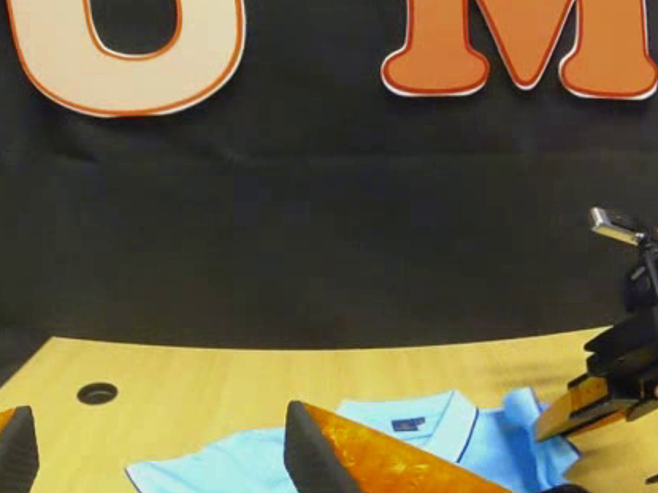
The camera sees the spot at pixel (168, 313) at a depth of 69 cm.
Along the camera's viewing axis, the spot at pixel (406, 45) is 51 cm out.
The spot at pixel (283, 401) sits 60 cm from the camera.
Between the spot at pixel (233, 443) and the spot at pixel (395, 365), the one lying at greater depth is the spot at pixel (395, 365).
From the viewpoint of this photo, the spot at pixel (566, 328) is 73 cm away.
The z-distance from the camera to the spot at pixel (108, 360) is 66 cm.
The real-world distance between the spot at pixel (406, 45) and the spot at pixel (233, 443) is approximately 52 cm.
